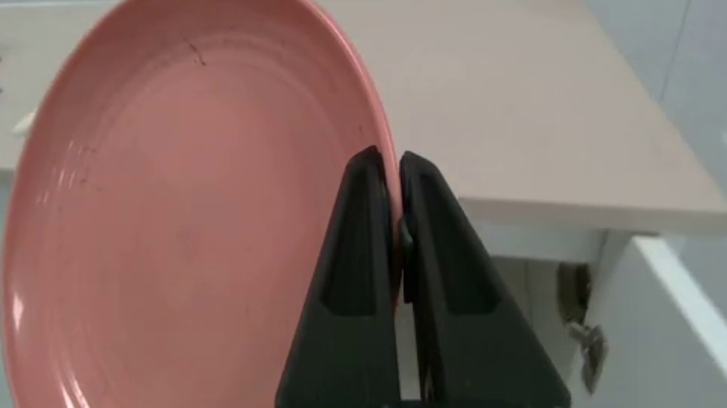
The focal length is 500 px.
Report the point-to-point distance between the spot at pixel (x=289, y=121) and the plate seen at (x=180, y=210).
~2.0 inches.
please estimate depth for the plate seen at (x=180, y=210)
~6.3 inches.
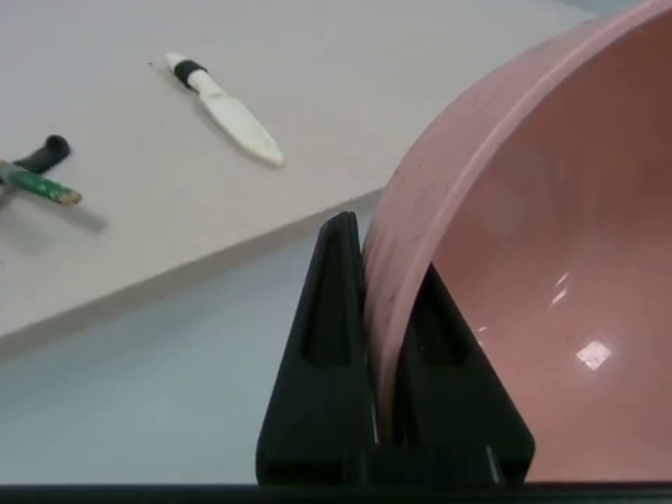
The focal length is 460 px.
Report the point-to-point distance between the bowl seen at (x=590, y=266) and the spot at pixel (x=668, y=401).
~2.1 inches.
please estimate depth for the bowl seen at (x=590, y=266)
~6.3 inches.
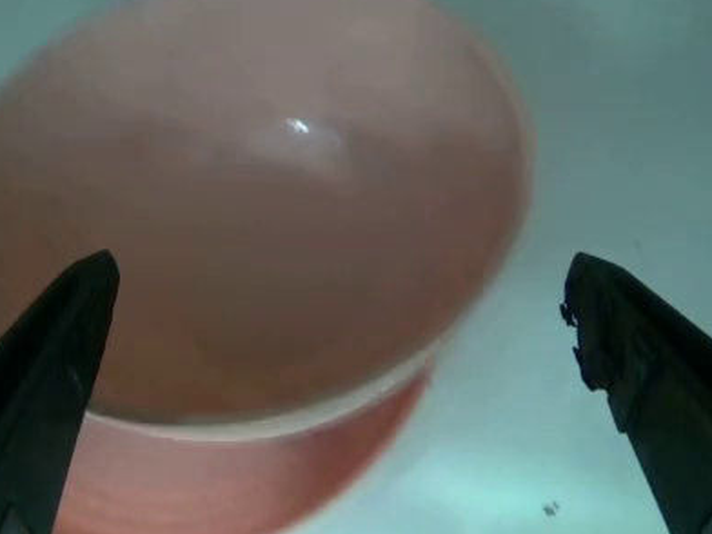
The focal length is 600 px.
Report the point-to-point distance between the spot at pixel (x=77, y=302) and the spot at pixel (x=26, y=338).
~0.4 inches.
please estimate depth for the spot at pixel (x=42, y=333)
~3.5 inches.
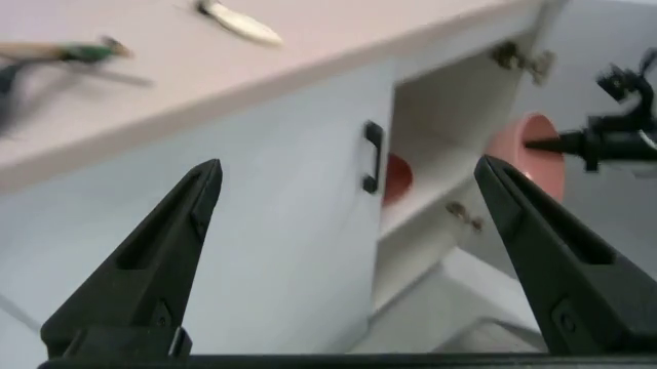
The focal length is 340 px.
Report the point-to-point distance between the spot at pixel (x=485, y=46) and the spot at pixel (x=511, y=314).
~29.9 inches.
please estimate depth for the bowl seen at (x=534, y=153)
~19.0 inches.
